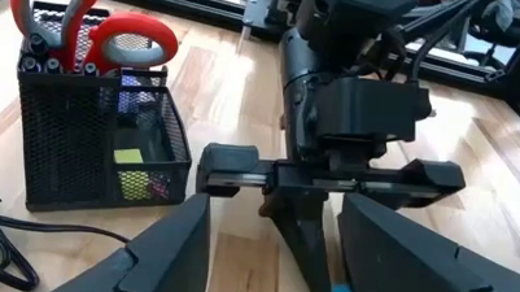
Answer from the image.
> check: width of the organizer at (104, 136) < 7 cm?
No.
